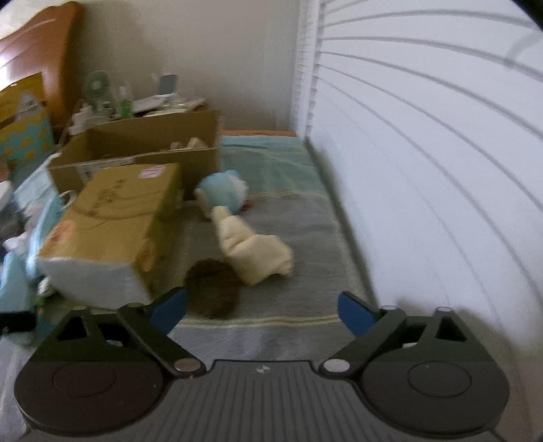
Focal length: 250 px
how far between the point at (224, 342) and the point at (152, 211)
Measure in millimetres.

107 millimetres or so.

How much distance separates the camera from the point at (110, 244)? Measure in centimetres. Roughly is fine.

Roughly 15 centimetres from the viewpoint.

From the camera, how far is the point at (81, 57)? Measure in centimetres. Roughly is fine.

It's roughly 65 centimetres from the lens.

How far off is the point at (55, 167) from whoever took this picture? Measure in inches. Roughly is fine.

Approximately 9 inches.

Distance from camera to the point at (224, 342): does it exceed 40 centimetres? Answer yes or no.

no

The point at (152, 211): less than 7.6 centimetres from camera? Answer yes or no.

no

